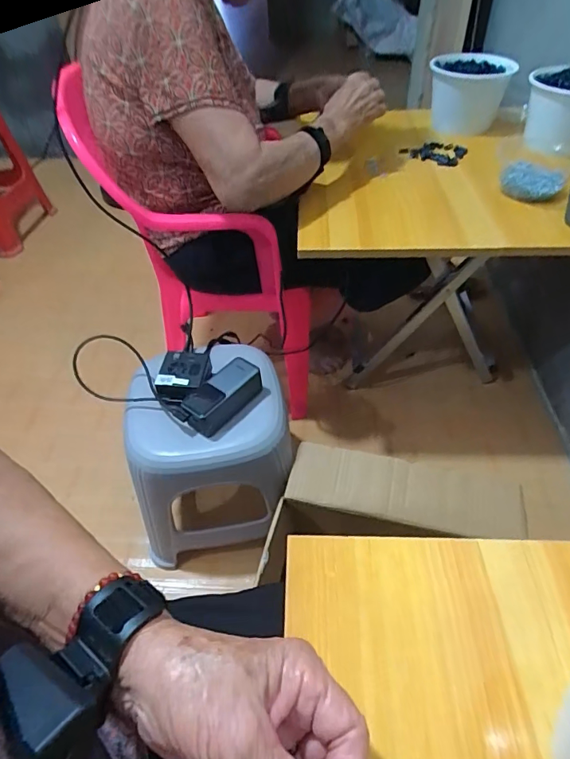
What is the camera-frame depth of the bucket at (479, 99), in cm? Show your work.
Edges: (429, 68), (518, 68)
True span across the line of sight ≈ 17.7 cm
Span in pixels = 518 − 429 = 89 px
Focal length ≈ 460 px
Distance = focal length × true span ÷ span in pixels = 460 × 17.7 ÷ 89 = 91.5 cm
